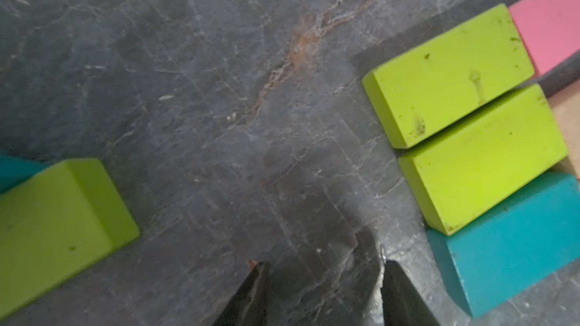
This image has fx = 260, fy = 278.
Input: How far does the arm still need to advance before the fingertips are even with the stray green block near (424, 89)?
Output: 2.9 cm along the approach axis.
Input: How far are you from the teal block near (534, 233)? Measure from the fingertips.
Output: The fingertips are 8.2 cm from the teal block near (534, 233).
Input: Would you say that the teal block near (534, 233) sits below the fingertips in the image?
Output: No.
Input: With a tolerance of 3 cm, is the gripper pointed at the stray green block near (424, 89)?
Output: No
